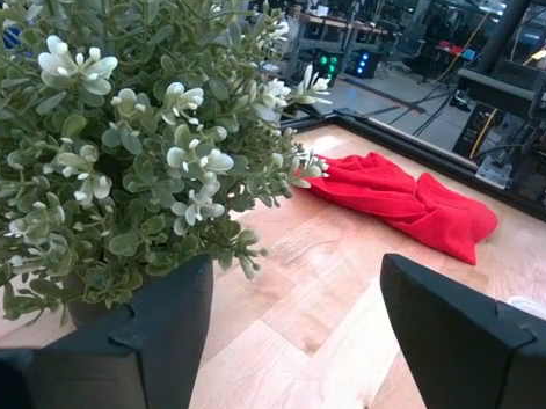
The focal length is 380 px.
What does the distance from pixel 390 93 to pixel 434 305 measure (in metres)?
4.11

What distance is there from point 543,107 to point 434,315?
541mm

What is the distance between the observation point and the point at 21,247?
11.0 cm

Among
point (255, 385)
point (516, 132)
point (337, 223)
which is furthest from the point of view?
point (516, 132)

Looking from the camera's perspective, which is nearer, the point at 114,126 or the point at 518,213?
the point at 114,126

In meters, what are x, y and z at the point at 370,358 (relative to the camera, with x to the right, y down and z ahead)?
(0.071, 0.113, 0.274)

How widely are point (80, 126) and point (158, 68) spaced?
39 millimetres

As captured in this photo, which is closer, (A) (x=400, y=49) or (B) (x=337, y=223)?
(B) (x=337, y=223)

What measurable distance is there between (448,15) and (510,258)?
3.93m

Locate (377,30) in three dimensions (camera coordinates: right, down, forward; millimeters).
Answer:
(1043, -1741, 3782)

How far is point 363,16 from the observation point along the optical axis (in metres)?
3.71

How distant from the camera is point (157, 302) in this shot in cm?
7.4

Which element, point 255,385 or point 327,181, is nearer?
point 255,385

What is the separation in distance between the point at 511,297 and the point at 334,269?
7.95 inches

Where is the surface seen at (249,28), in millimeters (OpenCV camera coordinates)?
(-10, -73, 156)

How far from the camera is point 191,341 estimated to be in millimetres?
84

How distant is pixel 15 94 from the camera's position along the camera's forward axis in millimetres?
101

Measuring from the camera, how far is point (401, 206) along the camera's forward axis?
44.9 cm

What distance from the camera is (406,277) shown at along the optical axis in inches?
3.55

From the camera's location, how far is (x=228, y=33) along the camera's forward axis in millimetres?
145

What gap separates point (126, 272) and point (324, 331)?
196 millimetres

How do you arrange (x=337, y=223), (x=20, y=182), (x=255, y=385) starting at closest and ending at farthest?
(x=20, y=182)
(x=255, y=385)
(x=337, y=223)

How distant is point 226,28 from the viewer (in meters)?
0.14
